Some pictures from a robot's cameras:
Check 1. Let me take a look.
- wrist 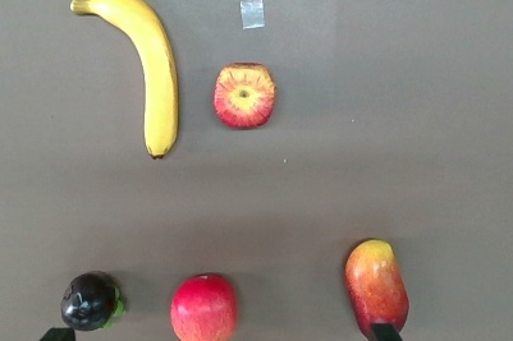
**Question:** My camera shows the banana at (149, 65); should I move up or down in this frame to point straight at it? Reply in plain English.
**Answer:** Aiming the end effector at the banana at (149, 65) requires, in the camera image, a move up.

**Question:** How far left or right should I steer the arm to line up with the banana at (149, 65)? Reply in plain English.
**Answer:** With respect to the gripper tips, the lateral displacement of the banana at (149, 65) is 0.103 m left.

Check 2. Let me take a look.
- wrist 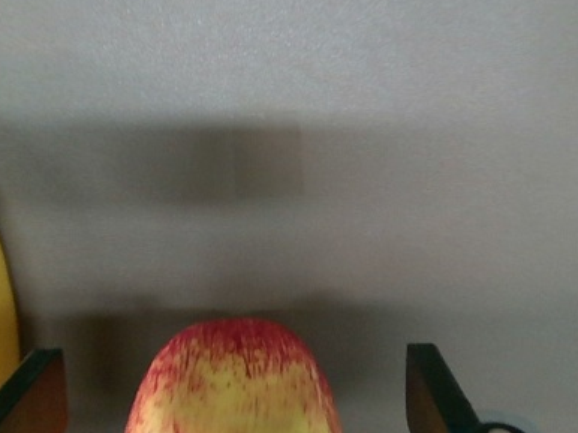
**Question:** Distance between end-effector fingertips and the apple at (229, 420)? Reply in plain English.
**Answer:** The Euclidean distance from the gripper fingertips to the apple at (229, 420) is 0.016 m.

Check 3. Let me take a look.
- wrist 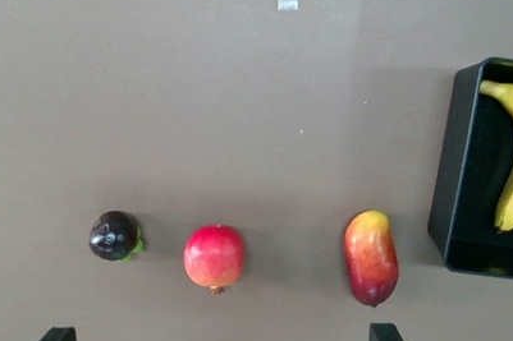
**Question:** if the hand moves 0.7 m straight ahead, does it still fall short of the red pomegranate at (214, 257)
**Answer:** nope

